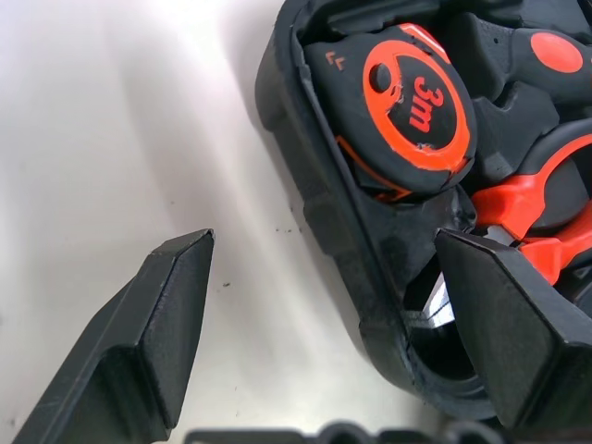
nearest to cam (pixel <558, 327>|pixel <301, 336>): pixel <558, 327>
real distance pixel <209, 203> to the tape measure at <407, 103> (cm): 6.8
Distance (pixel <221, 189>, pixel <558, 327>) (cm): 9.1
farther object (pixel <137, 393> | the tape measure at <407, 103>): tape measure at <407, 103>
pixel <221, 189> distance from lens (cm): 11.4
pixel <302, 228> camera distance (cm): 12.4
